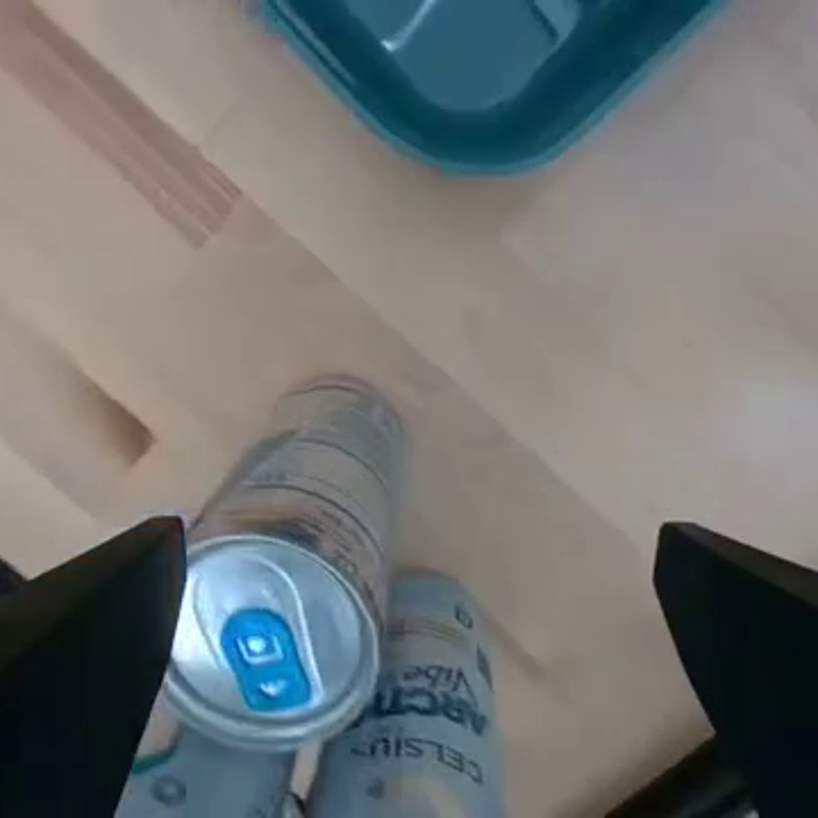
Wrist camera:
In the gripper's own coordinates, how far up or down is the blue-tabbed can near (x=271, y=601) from its approach axis?
Down by 30 mm

Along the gripper's pointing direction, would the blue-tabbed can near (x=271, y=601) lie beyond a 60 mm advance?
No

Must the jaws be moved left so they line up with the blue-tabbed can near (x=271, y=601)?
Yes

